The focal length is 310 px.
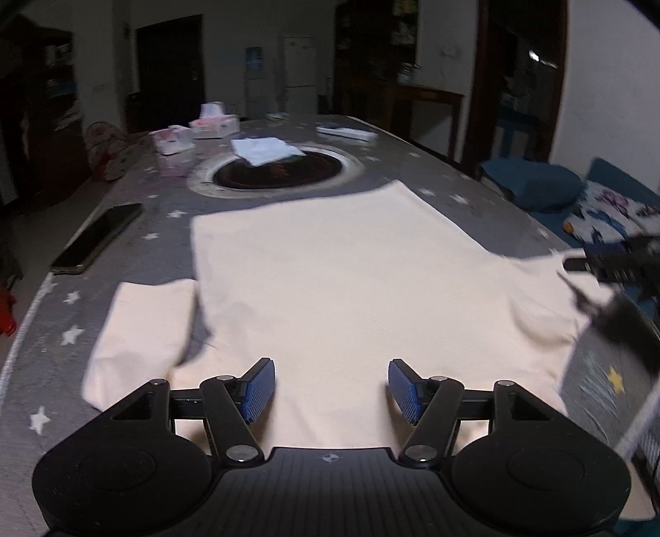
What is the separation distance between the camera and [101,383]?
0.164m

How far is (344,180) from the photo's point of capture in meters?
0.464

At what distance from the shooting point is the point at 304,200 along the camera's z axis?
0.400 metres

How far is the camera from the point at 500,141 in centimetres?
247.6

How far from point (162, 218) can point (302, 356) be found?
1.012 ft

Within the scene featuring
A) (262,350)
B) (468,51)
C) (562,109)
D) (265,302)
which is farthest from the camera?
(468,51)

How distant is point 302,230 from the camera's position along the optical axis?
12.61 inches

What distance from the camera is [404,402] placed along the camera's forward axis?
115 millimetres

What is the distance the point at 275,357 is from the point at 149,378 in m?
0.088

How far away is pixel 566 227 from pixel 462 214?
3.692 feet

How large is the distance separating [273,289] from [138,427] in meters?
0.189

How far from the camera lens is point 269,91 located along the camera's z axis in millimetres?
3946

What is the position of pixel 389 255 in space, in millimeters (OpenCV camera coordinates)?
(55, -34, 290)

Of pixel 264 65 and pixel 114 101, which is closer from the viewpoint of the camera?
pixel 114 101

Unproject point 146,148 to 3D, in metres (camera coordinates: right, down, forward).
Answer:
(-2.034, -1.553, 2.643)

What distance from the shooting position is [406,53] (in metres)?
2.574

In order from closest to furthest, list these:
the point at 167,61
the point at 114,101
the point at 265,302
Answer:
the point at 265,302 < the point at 114,101 < the point at 167,61

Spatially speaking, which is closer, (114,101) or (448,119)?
(448,119)

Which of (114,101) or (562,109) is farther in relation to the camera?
(114,101)

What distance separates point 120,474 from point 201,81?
5111 millimetres

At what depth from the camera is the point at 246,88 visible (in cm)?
380.5

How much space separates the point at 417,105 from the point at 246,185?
296.8 centimetres

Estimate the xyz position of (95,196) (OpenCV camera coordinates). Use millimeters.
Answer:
(-2359, -940, 2282)
